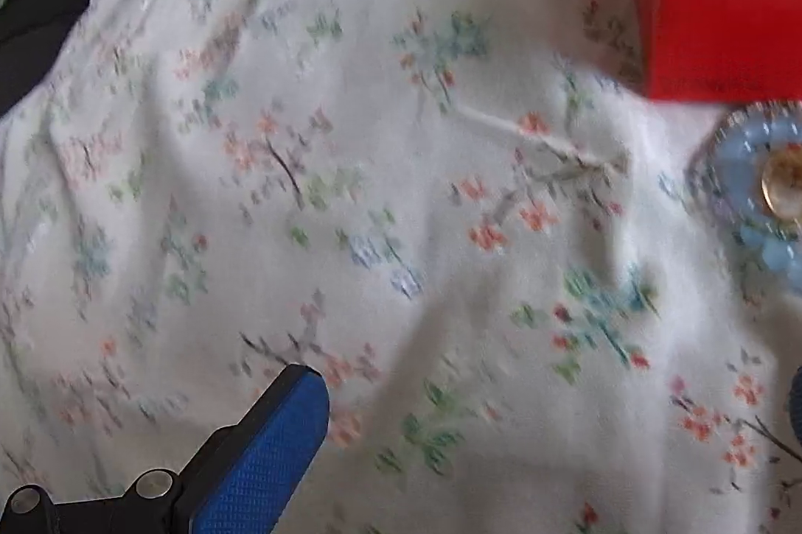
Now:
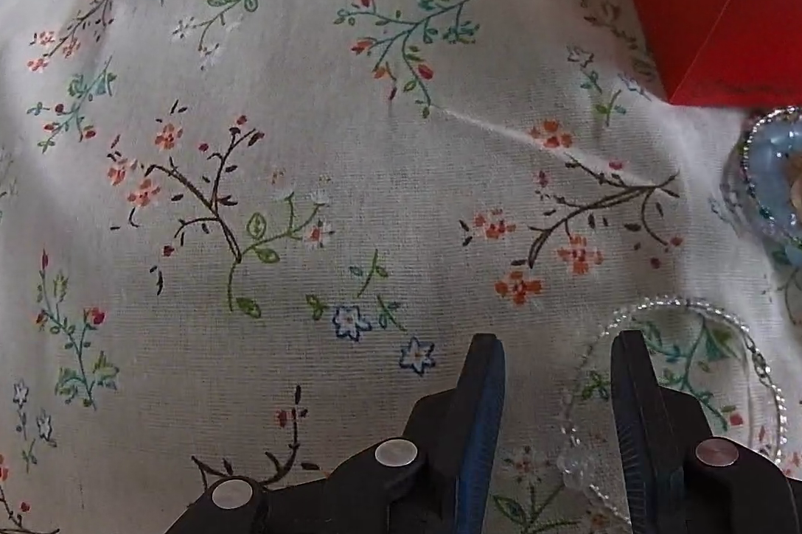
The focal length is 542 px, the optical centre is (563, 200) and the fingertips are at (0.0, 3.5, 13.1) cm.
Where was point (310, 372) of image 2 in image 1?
[332, 284]
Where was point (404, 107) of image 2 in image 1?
[429, 104]
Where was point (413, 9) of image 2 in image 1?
[446, 33]
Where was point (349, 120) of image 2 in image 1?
[390, 113]
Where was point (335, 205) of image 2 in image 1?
[369, 171]
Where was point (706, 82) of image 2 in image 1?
[683, 82]
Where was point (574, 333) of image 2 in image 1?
[523, 274]
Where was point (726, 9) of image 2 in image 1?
[658, 17]
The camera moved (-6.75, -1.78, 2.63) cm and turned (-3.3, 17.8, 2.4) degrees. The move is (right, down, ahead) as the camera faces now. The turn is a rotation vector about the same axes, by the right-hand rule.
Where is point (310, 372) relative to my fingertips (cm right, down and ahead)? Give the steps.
In image 1: (332, 284)
Lens distortion: significant, but it mostly cancels in the depth
With the camera's turn undone = (332, 284) rotated by (3.3, -17.8, -2.4) degrees = (102, 282)
Shift in x = 102 - 310 = -208 px
Pixels from centre = 102 - 563 = -461 px
Depth = (focal length * move right - pixels from centre * move ahead) / shift = (542 * (-6.75) - (-461) * 2.63) / (-208) = (-3658.5 - (-1212.43)) / (-208) = -2446.07 / (-208) = 11.8 cm
Right of the camera: about -6.2 cm
Down from the camera: about 4.2 cm
Offset = (right, down, depth) - fingertips = (-6.2, 4.2, 11.8) - (0.0, 3.5, 13.1) = (-6.2, 0.7, -1.3) cm
Would closing now pinch that exact spot? no
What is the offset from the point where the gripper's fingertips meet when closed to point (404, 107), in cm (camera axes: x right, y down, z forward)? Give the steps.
In image 1: (429, 104)
Lens distortion: small
With the camera's turn undone = (429, 104) rotated by (3.3, -17.8, -2.4) degrees = (220, 65)
Shift in x = 220 - 404 = -184 px
Pixels from centre = 220 - 563 = -343 px
Depth = (focal length * move right - pixels from centre * move ahead) / shift = (542 * (-6.75) - (-343) * 2.63) / (-184) = (-3658.5 - (-902.09)) / (-184) = -2756.41 / (-184) = 15.0 cm
Right of the camera: about -4.6 cm
Down from the camera: about -2.7 cm
Offset = (right, down, depth) - fingertips = (-4.6, -2.7, 15.0) - (0.0, 3.5, 13.1) = (-4.6, -6.2, 1.9) cm
Would closing now pinch that exact spot? no
